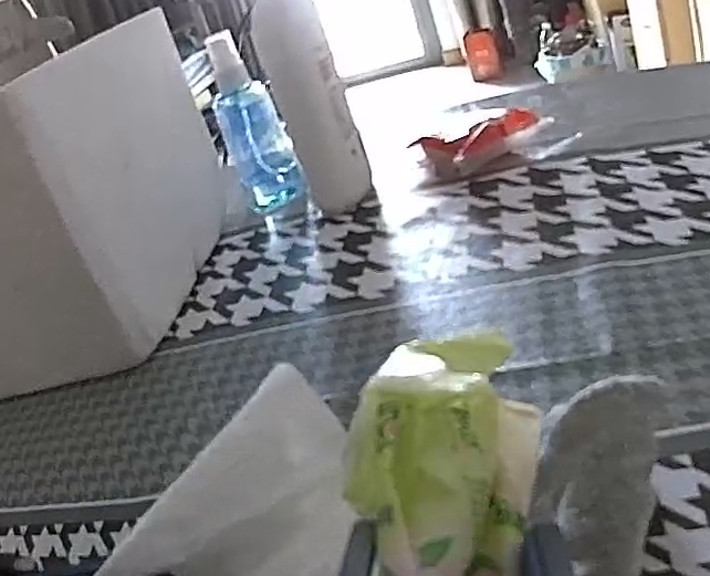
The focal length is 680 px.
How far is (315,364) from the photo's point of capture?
289mm

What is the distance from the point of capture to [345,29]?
3.798 meters

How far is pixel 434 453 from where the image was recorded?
109 mm

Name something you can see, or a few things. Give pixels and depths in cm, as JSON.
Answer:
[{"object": "white foam box", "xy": [55, 212], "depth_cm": 29.5}, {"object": "blue bottle", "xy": [249, 146], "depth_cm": 45.0}, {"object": "white pump bottle", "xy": [310, 102], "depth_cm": 38.9}, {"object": "red snack packet", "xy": [481, 135], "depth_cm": 39.4}]

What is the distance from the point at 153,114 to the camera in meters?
0.385

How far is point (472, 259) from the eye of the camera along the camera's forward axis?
32.1 cm

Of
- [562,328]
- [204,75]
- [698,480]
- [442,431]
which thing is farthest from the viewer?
[204,75]

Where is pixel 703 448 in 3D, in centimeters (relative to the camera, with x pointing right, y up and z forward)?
(10.5, -4.7, 18.1)

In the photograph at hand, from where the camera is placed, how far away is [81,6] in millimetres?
3694

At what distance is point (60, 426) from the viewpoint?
32.4 centimetres

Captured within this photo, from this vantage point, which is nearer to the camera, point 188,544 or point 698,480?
point 698,480

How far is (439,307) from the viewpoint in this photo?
0.967ft

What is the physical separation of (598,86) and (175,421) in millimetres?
392

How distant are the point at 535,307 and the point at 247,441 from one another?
13.3 cm

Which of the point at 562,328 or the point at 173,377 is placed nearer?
the point at 562,328

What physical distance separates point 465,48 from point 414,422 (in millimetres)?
3452

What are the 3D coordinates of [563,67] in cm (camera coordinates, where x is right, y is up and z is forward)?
(75.0, 84.1, 236.5)

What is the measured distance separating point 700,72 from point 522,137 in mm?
193
